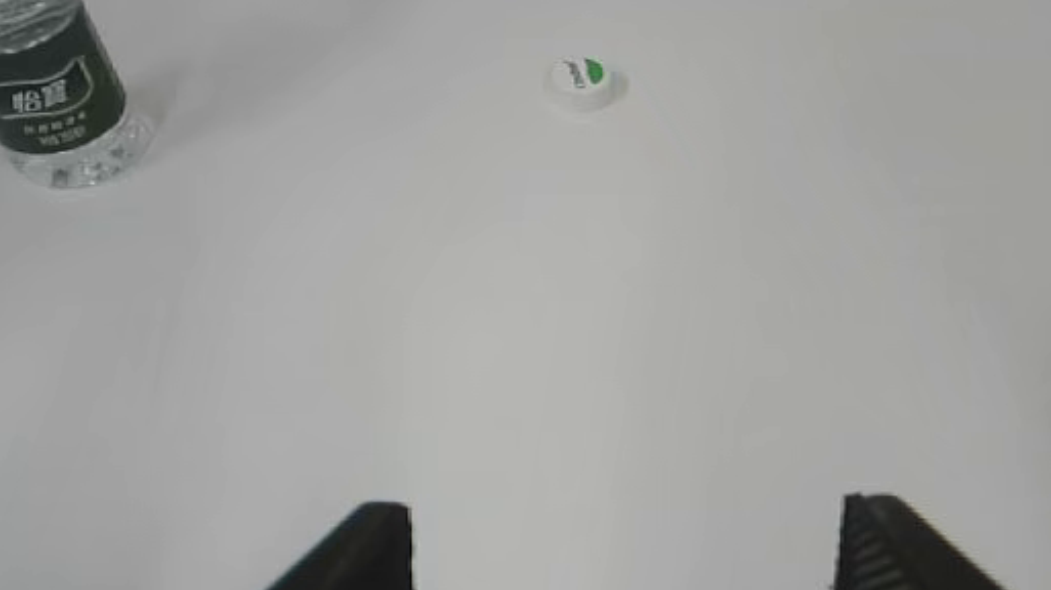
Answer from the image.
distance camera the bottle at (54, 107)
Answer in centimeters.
Somewhere near 41.3 centimeters.
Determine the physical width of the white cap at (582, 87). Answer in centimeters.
It's about 3.6 centimeters across.
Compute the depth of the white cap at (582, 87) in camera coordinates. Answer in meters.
Approximately 0.541 meters.
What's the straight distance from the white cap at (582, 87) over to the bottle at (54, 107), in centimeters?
They're about 24.8 centimeters apart.
